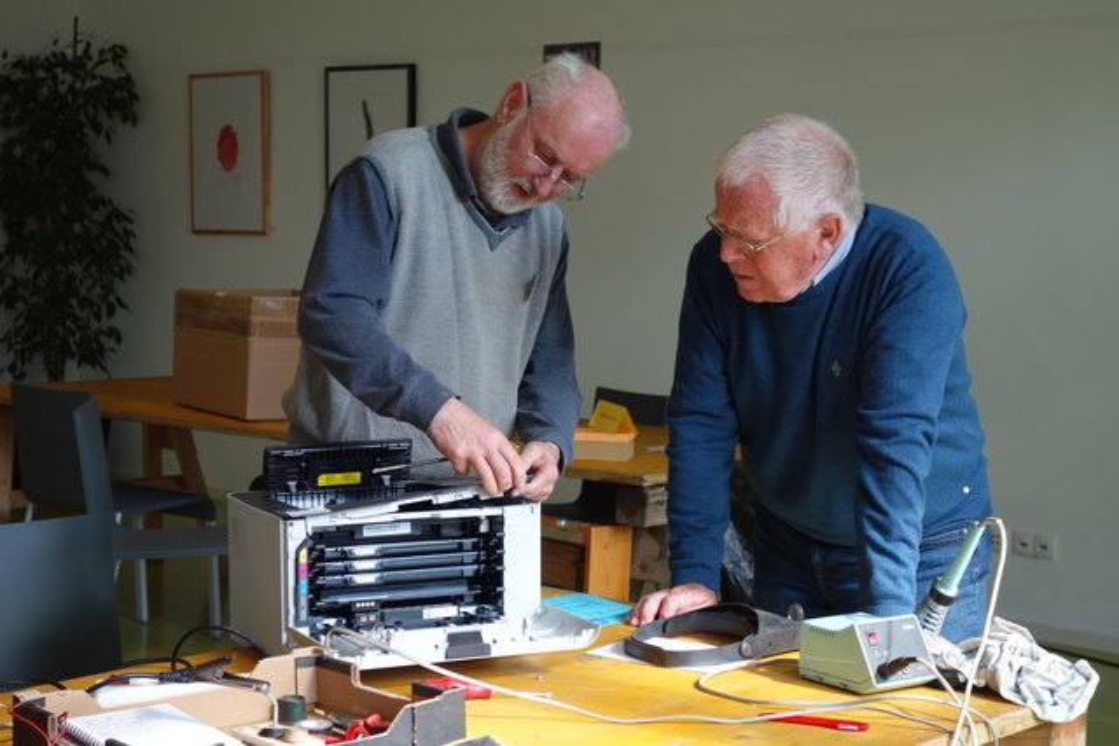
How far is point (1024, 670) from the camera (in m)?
1.606
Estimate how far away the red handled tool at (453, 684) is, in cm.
158.9
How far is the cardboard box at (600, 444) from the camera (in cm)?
369.9
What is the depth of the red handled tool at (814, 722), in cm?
151.6
